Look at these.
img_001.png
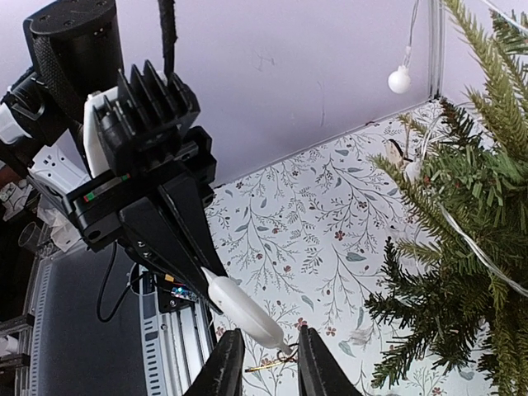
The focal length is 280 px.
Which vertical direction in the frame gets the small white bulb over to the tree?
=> down
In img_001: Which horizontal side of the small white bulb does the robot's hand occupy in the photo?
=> left
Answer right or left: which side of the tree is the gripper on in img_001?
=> left
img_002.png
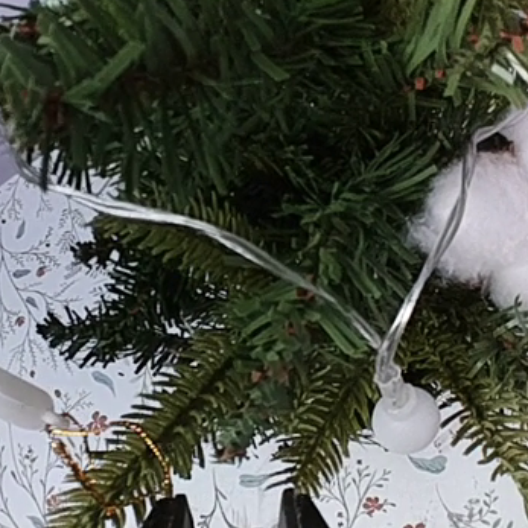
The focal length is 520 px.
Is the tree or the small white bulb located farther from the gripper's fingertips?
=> the tree
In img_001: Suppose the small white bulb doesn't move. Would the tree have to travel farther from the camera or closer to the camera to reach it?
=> farther
